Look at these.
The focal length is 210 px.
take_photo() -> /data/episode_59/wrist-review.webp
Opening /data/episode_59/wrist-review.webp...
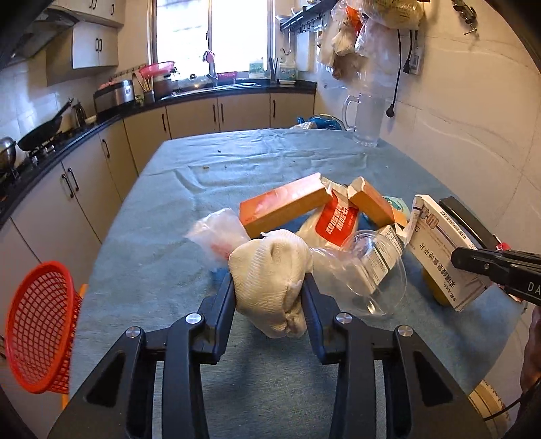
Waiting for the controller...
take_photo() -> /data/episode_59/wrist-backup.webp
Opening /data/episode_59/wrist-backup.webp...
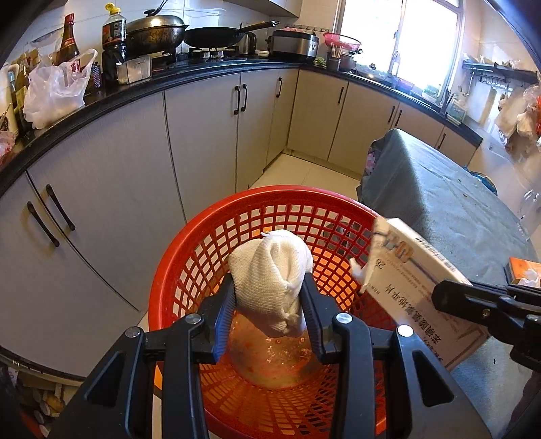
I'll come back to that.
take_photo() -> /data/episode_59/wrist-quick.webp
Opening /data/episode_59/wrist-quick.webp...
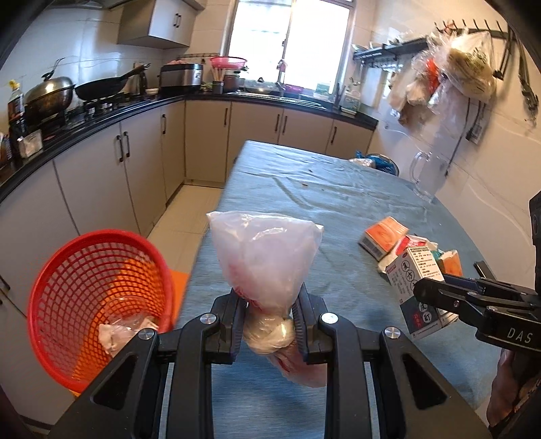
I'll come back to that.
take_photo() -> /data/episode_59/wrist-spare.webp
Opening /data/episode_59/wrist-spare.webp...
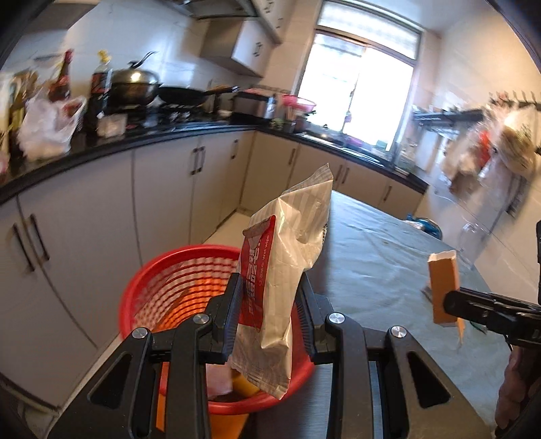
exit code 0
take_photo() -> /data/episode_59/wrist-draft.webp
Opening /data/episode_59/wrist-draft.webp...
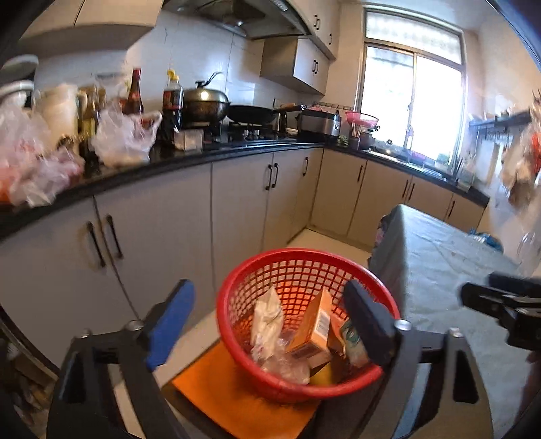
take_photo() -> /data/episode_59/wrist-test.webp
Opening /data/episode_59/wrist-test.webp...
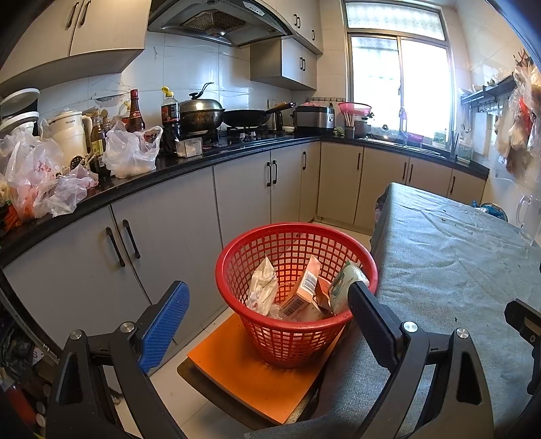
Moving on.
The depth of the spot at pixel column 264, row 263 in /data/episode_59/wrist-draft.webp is 0.271 m.
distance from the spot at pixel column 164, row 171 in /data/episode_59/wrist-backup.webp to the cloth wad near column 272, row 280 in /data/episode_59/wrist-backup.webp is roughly 0.590 m
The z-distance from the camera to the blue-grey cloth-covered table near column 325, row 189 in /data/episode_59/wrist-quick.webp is 0.414 m.
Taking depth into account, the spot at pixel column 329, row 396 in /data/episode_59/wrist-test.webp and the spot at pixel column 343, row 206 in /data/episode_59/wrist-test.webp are 1.682 m apart.
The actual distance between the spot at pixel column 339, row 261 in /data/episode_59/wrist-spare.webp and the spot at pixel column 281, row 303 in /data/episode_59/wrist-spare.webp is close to 0.257 m.
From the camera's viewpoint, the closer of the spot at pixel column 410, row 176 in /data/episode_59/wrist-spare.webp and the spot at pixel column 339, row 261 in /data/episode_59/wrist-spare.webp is the spot at pixel column 339, row 261 in /data/episode_59/wrist-spare.webp.
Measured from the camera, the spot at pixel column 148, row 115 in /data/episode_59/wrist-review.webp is 1.140 m away.
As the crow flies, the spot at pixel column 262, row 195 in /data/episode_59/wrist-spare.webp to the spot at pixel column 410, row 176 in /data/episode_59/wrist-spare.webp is 1.399 m.
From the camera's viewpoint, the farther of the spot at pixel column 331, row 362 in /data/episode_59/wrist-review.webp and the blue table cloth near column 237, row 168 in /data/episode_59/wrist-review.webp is the blue table cloth near column 237, row 168 in /data/episode_59/wrist-review.webp.
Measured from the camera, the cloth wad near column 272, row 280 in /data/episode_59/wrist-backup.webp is 0.096 m away.
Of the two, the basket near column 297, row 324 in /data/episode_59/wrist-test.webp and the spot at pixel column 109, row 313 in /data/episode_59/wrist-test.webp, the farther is the spot at pixel column 109, row 313 in /data/episode_59/wrist-test.webp.
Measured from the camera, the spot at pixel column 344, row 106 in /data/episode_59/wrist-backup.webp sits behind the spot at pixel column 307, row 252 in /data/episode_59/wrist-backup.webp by 1.080 m.
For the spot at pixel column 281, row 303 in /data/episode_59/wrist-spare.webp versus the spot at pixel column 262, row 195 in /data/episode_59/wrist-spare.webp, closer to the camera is the spot at pixel column 281, row 303 in /data/episode_59/wrist-spare.webp.
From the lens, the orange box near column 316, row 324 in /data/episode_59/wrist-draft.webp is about 0.217 m away.
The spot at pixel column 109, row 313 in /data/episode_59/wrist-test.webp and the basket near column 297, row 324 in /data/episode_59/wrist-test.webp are 0.614 m apart.
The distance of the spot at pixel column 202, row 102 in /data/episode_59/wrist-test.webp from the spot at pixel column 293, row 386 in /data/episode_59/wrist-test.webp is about 1.069 m.
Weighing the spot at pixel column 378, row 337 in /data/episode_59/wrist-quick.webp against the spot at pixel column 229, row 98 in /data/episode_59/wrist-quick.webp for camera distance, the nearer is the spot at pixel column 378, row 337 in /data/episode_59/wrist-quick.webp.
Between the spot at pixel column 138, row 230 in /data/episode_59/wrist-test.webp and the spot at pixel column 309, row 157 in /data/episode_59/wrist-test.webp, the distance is 1.236 m.
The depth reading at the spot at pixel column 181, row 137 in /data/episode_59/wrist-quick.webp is 1.356 m.
